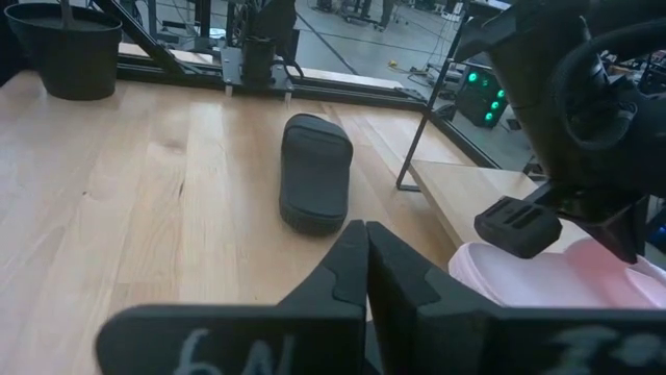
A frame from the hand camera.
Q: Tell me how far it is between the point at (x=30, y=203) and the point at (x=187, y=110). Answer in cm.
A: Close to 25 cm.
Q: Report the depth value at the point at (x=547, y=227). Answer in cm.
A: 23 cm.
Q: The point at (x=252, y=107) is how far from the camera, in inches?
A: Roughly 23 in.
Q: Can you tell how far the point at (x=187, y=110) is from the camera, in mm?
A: About 519 mm from the camera.
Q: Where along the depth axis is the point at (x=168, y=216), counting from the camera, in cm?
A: Looks like 34 cm.
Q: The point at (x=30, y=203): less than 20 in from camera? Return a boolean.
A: True
